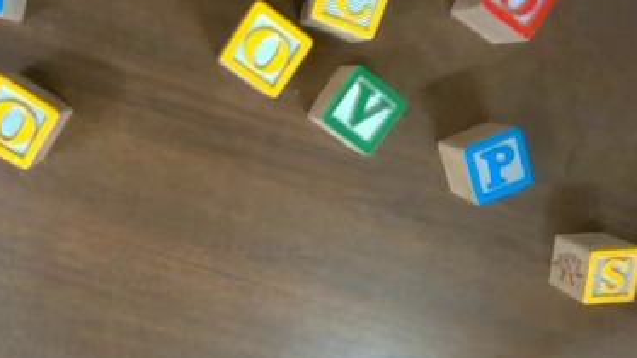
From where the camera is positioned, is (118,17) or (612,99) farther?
(612,99)

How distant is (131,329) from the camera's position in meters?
0.28

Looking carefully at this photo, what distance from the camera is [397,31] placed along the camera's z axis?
0.29 m

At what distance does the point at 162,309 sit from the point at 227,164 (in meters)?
0.09

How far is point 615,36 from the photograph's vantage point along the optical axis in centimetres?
31.3

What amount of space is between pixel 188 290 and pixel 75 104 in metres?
0.11

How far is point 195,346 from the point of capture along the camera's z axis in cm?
29.4

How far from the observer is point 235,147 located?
0.28 metres

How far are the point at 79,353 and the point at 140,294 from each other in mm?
48

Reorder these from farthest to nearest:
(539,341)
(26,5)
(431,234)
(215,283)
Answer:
(539,341) → (431,234) → (215,283) → (26,5)

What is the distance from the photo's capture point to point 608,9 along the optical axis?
309mm

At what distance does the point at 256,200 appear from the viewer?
0.941 ft

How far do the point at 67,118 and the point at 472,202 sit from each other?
20.2 cm

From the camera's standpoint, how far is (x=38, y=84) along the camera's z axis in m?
0.25

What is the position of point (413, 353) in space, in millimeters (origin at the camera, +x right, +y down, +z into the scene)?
(55, 103, 324)

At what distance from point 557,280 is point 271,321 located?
16.6 centimetres

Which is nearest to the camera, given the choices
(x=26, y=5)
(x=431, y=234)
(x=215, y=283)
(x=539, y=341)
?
(x=26, y=5)

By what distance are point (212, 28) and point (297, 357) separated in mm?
182

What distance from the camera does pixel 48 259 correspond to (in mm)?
268

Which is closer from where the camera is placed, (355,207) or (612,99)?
(355,207)

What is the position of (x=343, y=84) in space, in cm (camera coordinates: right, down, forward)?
(1.0, -4.2, 25.6)

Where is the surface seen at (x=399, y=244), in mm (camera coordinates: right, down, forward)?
(44, 37, 309)

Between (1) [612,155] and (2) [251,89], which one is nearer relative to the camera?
(2) [251,89]
